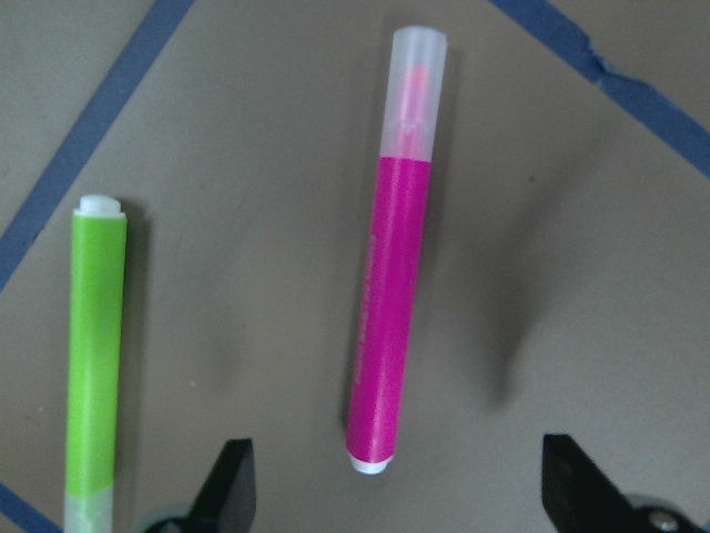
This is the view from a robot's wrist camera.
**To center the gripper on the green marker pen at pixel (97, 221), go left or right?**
Left.

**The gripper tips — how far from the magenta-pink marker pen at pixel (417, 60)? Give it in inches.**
About 4.6 in.

